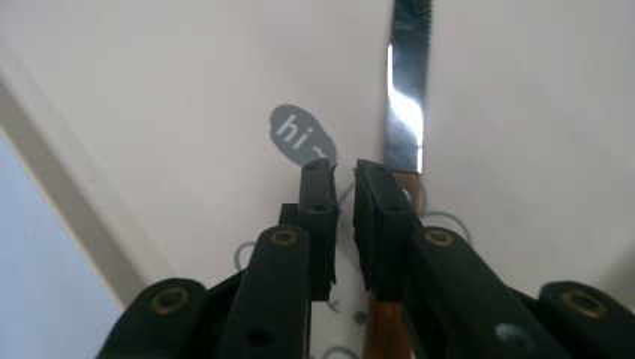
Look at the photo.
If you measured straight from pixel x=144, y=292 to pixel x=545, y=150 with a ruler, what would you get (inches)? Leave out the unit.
5.2
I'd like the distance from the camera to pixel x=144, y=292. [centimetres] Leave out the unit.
5.8
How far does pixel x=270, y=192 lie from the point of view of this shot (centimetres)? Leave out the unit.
12.1
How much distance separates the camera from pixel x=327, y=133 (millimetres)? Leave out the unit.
124
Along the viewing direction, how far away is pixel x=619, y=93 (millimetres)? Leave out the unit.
118
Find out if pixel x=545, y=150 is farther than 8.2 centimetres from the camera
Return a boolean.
true
